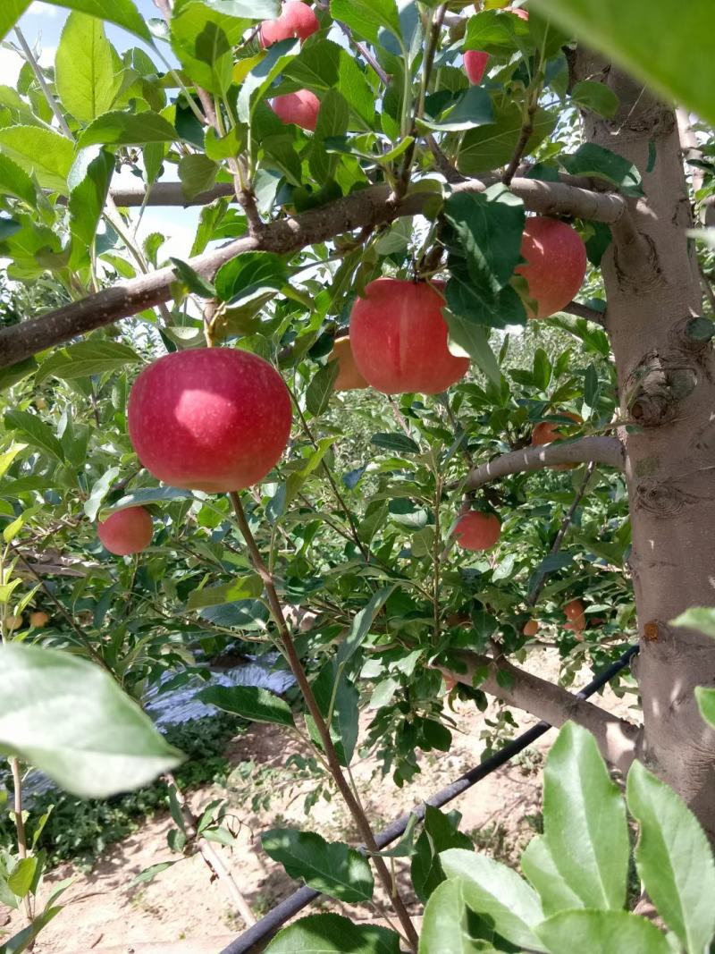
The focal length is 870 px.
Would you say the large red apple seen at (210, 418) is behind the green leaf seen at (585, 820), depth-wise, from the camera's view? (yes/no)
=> yes
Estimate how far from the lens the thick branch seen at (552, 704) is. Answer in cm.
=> 81.9
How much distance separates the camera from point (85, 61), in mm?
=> 502
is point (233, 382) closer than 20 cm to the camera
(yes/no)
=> no
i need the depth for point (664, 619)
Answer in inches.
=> 25.3
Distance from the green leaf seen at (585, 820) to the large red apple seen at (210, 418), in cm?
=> 26.9
